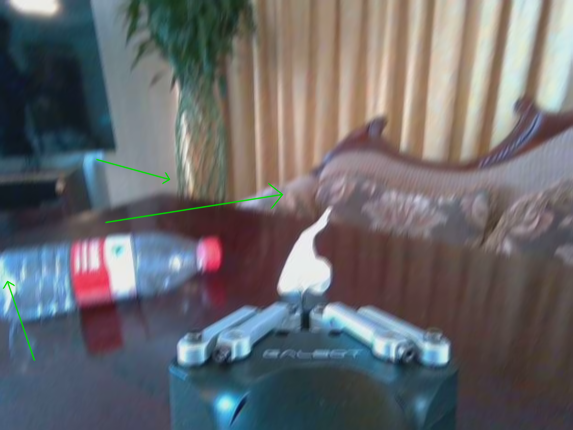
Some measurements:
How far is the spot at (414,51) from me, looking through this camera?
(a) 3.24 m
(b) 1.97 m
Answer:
b
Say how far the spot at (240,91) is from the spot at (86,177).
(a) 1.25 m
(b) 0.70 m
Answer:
a
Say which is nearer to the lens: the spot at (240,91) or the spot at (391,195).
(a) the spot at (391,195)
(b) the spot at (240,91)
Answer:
a
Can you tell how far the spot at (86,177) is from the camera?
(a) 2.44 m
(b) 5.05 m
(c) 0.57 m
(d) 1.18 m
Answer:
a
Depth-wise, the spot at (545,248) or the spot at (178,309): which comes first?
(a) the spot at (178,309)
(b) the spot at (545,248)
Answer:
a
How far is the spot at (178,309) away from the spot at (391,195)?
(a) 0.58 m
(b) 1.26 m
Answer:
b
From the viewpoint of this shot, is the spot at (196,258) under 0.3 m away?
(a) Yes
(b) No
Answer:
b
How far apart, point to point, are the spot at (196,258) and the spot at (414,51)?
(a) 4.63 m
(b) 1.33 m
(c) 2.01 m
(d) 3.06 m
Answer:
c
